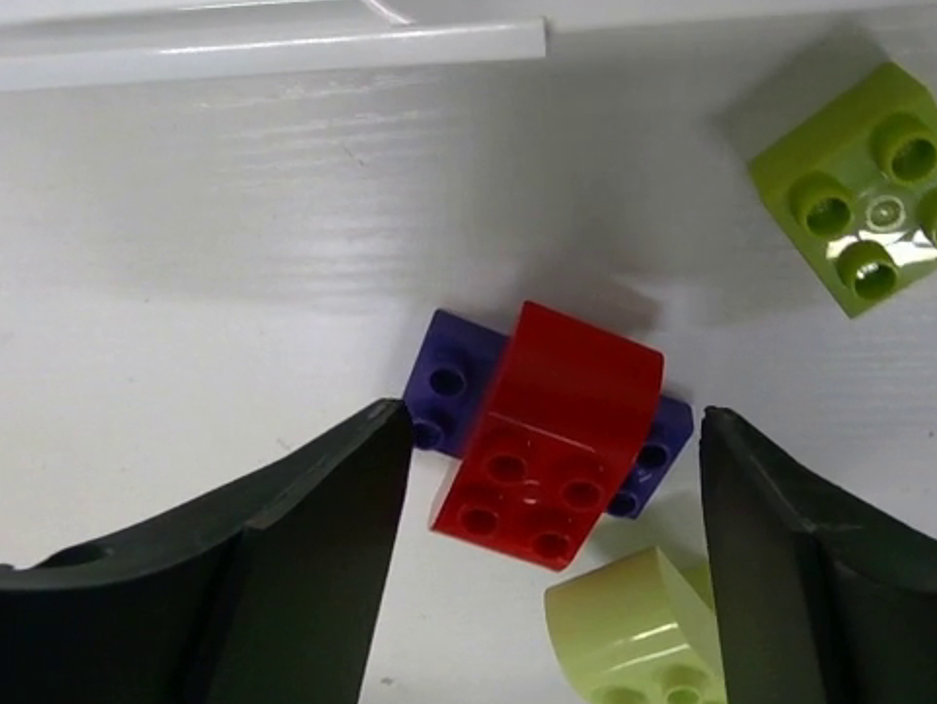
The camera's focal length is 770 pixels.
After turning the image a quarter turn clockwise, would the long yellow-green lego at (630, 625) sit below or above the dark purple-blue lego at (456, 361)?
below
Suppose each object is pasted where the other one was. Is the long yellow-green lego at (630, 625) now to the right or left of the dark purple-blue lego at (456, 361)?
left
